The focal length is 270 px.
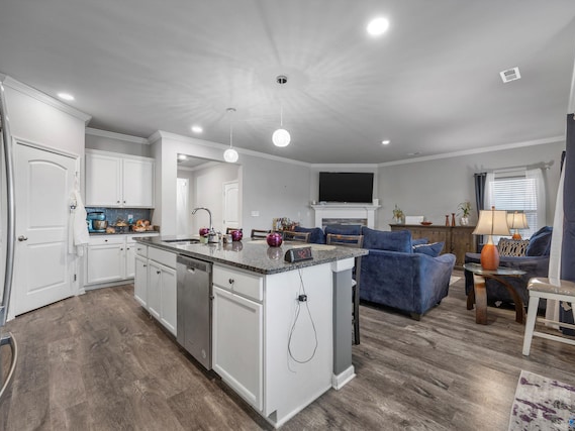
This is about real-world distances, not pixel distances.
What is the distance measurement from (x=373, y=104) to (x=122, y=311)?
4.11 metres

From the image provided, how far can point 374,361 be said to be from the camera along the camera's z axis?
220 cm

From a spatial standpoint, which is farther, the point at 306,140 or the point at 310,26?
the point at 306,140

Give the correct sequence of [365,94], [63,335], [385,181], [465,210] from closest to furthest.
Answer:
[63,335], [365,94], [465,210], [385,181]

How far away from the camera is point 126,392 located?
1.82m

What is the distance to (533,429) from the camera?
4.90ft

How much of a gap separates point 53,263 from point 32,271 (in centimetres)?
25

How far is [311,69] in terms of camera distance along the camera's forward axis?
2695 mm

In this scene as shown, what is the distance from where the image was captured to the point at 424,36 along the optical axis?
87.5 inches

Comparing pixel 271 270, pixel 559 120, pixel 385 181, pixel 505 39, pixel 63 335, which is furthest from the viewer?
pixel 385 181

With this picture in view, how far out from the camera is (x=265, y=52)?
2.44 m

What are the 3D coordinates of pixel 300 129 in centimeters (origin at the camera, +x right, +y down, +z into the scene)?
(23, -148, 464)

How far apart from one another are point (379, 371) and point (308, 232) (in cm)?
198

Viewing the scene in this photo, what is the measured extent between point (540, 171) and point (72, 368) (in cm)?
748

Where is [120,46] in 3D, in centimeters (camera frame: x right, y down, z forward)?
(-146, -148, 237)

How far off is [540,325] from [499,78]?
8.79ft

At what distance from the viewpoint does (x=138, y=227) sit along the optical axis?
491 centimetres

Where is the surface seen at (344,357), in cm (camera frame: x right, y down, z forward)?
(41, 103, 195)

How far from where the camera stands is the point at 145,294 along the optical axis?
3.03 meters

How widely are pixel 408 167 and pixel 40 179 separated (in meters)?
7.25

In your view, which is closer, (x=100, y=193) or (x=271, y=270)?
(x=271, y=270)

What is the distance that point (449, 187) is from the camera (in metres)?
6.32
